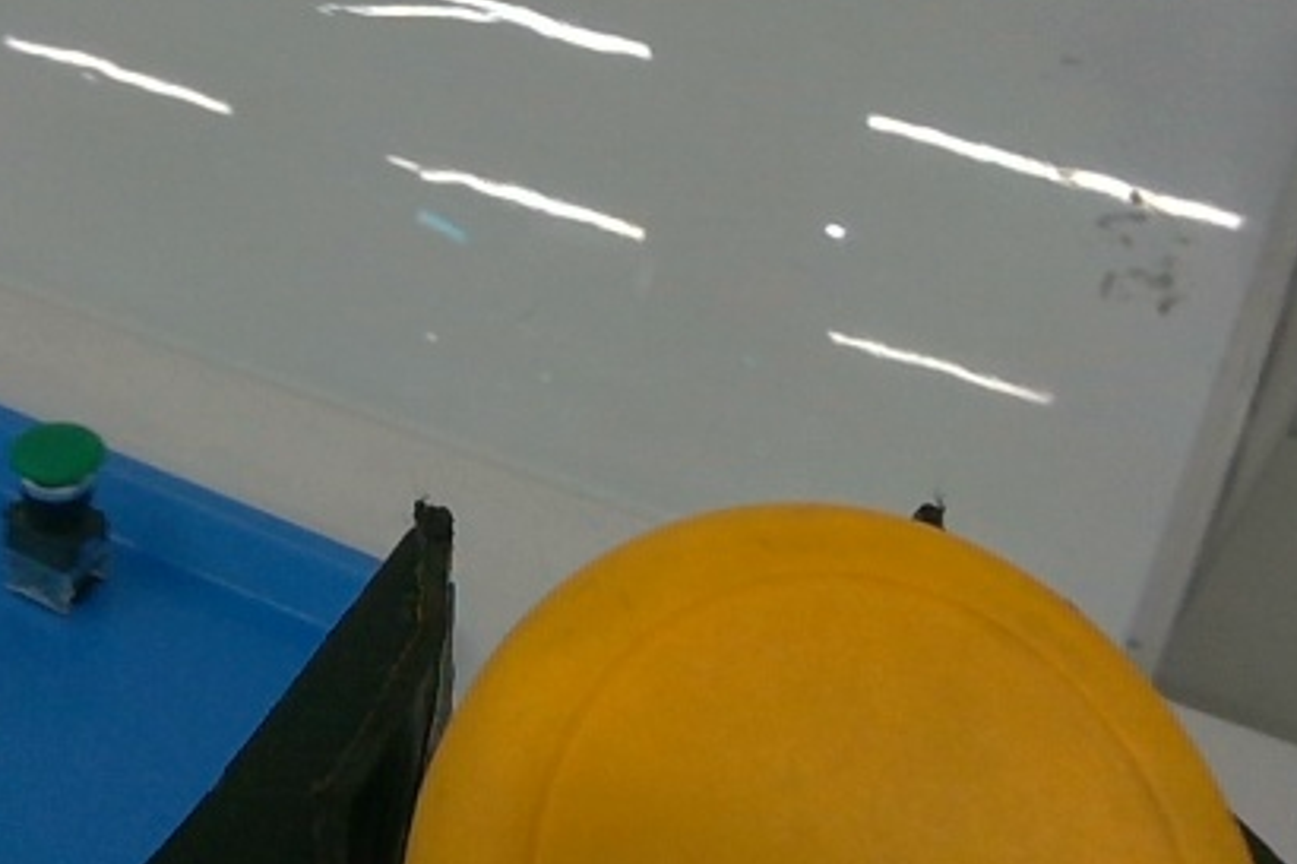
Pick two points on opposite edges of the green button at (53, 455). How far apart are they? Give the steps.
Physical size: about 3.7 cm
Edges: (11, 455), (105, 455)
Size in pixels = 105 - 11 = 94 px
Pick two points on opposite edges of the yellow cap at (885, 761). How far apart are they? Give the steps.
Physical size: about 4.0 cm
Edges: (434, 761), (1200, 761)
Size in pixels = 1200 - 434 = 766 px
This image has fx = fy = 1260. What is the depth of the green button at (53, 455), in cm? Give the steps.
Depth = focal length * physical size / size in pixels = 1260 * 3.7 / 94 = 49.6 cm
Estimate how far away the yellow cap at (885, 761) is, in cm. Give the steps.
Depth = focal length * physical size / size in pixels = 1260 * 4.0 / 766 = 6.6 cm
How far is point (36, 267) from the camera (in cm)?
76.8
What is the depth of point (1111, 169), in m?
0.65
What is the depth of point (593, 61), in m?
0.69
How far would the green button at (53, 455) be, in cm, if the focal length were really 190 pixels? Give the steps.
Depth = focal length * physical size / size in pixels = 190 * 3.7 / 94 = 7.5 cm
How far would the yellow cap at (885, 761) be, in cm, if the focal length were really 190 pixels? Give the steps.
Depth = focal length * physical size / size in pixels = 190 * 4.0 / 766 = 1.0 cm
